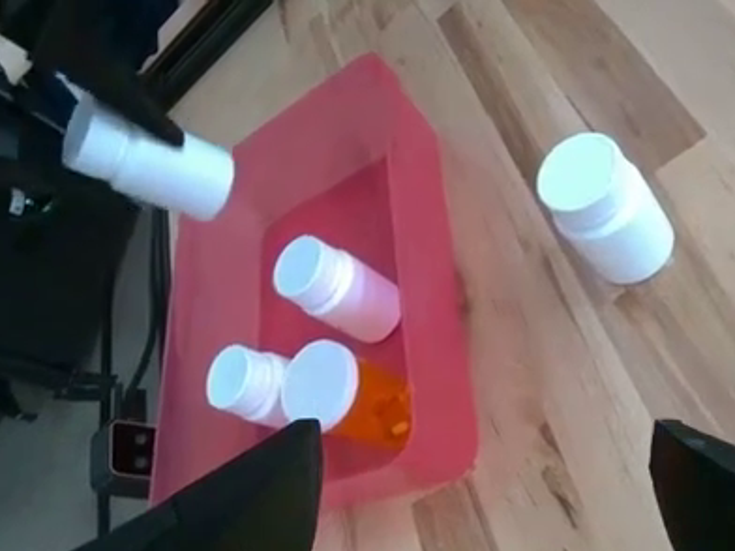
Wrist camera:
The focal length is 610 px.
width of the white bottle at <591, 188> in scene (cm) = 3.9
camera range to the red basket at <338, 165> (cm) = 43.4
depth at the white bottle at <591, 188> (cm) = 23.7
